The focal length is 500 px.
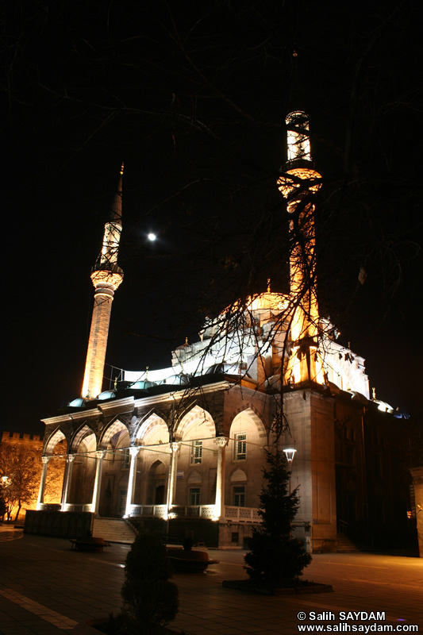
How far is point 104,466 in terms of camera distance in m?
34.8

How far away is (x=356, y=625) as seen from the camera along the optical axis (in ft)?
20.0

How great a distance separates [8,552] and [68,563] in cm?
327

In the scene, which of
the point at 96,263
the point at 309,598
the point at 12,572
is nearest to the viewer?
the point at 96,263

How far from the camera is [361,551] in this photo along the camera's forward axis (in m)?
24.8

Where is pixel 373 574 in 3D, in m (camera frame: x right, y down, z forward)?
(4.05, 6.42, 12.59)

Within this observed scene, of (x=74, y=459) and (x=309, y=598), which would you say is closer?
(x=309, y=598)

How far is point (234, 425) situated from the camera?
95.8 feet

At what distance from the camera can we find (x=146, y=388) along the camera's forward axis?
110 ft

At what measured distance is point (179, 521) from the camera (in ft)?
78.7

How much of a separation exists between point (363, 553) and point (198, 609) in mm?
19303

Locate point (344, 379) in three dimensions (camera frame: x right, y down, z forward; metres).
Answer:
(9.81, 4.55, 37.28)

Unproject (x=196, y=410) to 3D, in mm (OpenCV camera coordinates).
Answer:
(-842, 5205, 28109)

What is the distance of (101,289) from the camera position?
3775cm

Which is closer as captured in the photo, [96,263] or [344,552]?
[96,263]

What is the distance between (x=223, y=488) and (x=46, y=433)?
19.5 m

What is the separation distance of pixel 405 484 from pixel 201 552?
26638mm

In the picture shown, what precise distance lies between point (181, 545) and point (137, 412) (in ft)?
31.6

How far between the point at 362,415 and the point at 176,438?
1138cm

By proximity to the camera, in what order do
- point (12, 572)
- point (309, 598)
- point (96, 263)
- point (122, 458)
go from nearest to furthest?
point (96, 263) < point (309, 598) < point (12, 572) < point (122, 458)

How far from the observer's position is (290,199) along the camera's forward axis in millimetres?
5219

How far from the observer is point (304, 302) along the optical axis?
5723 millimetres

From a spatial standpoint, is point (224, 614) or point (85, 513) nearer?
point (224, 614)
